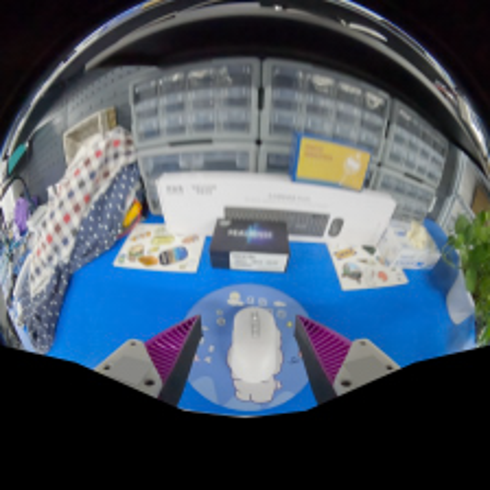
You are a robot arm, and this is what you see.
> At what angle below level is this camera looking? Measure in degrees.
44
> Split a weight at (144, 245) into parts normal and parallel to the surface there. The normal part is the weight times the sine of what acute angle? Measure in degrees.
89
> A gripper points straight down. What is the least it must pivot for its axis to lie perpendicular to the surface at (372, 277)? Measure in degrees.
0
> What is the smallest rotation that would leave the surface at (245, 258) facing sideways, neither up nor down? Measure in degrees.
3
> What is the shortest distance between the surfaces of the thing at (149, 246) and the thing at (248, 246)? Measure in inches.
1.3
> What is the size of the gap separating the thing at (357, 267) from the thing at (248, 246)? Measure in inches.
4.3
